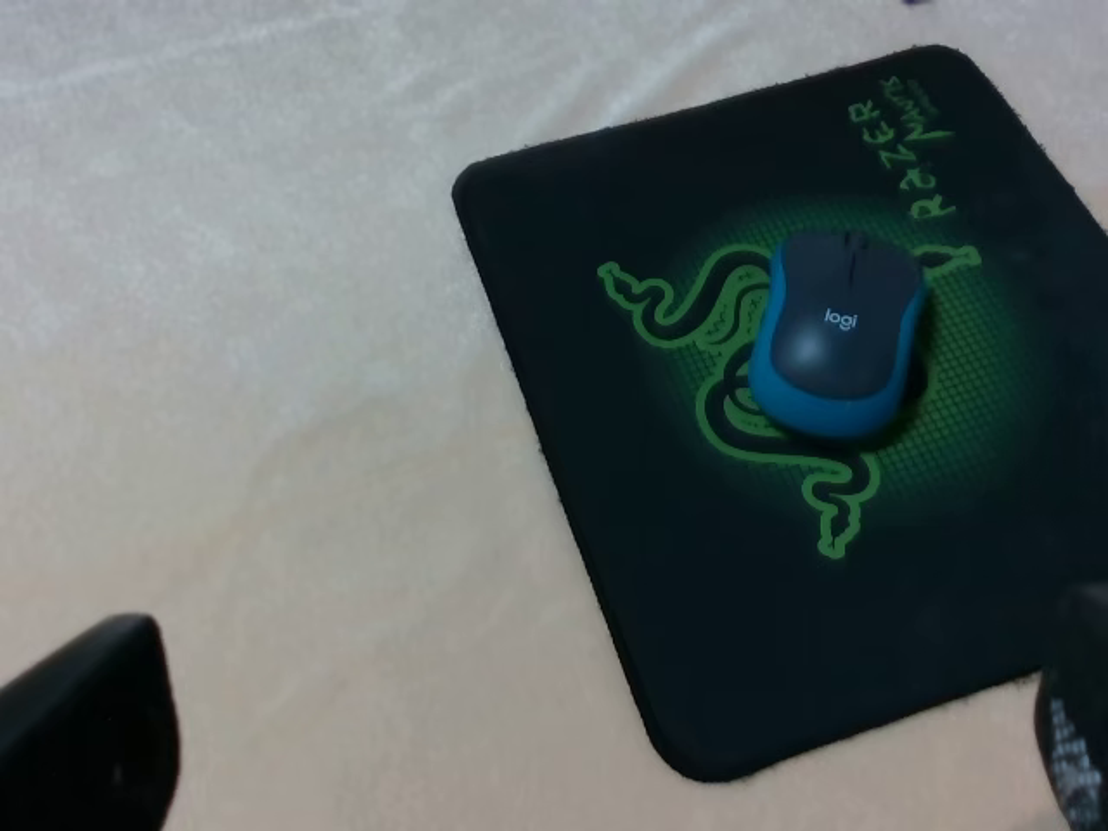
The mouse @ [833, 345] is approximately 5.3 centimetres in width.
